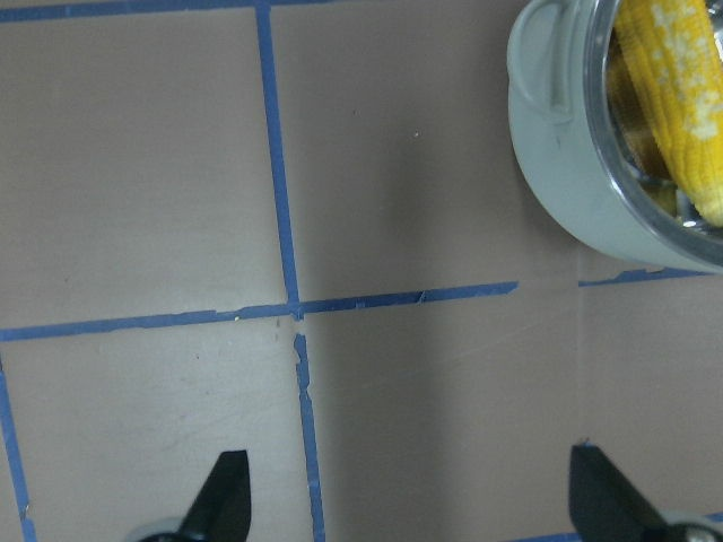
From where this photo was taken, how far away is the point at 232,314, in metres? 0.420 metres
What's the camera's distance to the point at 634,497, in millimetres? 116 millimetres
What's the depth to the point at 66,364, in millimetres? 416 millimetres
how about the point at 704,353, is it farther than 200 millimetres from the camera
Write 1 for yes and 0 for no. 1
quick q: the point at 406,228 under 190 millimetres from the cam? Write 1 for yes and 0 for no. 0
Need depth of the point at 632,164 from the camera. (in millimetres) 378 millimetres
